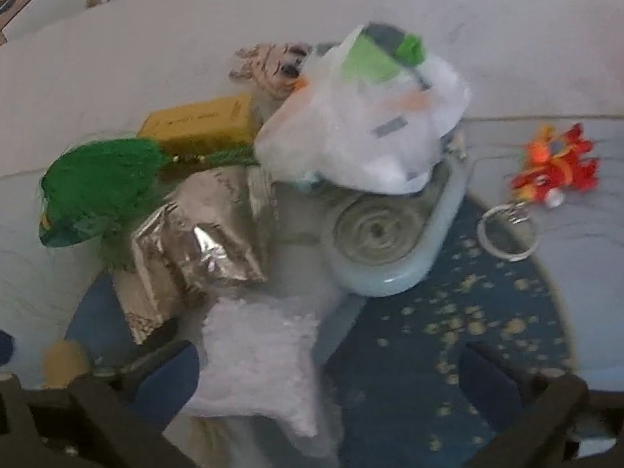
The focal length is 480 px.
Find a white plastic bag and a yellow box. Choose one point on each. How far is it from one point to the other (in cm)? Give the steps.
White plastic bag: pixel (368, 121), depth ~ 18.5 cm
Yellow box: pixel (218, 123), depth ~ 25.0 cm
Offset across the image ~ 7.7 cm
Depth offset = 25.0 - 18.5 = 6.5 cm
Total distance = sqrt(offset across the image**2 + depth offset**2) = sqrt(7.7**2 + 6.5**2) = 10.1 cm
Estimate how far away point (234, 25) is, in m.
0.386
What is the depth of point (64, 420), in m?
0.077
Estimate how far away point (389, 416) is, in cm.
17.4
